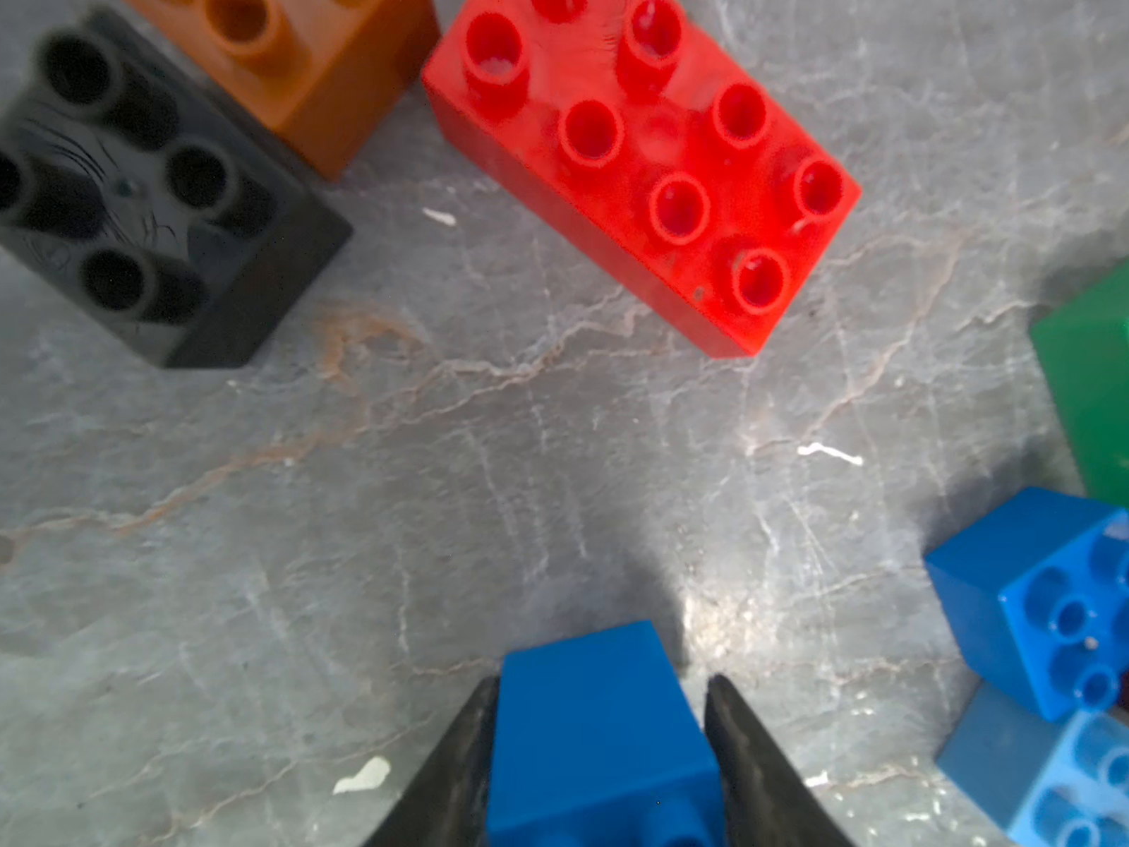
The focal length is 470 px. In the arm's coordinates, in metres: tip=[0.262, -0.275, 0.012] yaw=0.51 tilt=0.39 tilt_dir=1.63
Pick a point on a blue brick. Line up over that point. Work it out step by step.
Blue brick: at (594, 756)
Spot straight below the gripper: (595, 675)
Offset right in the picture ≈ -0.005 m
Offset up in the picture ≈ 0.009 m (measured in the arm's xy plane; from this camera angle, the point appears below the landing spot)
Picture right, in the arm's axes = (cos(yaw), sin(yaw)) = (cos(0.51), sin(0.51)) = (0.873, 0.488)
Picture up, in the arm's axes = (-sin(yaw), cos(yaw)) = (-0.488, 0.873)
Move = offset right × picture right + offset up × picture up = -0.005 × (0.873, 0.488) + 0.009 × (-0.488, 0.873) = (-0.009, 0.005) m
Target = tip + move = (0.262, -0.275) + (-0.009, 0.005) = (0.253, -0.270) m
Length of the move = √((-0.009)² + 0.005²) = 0.010 m
Lined up before the move (within 0.02 m)? 0.010 < 0.02, so yes
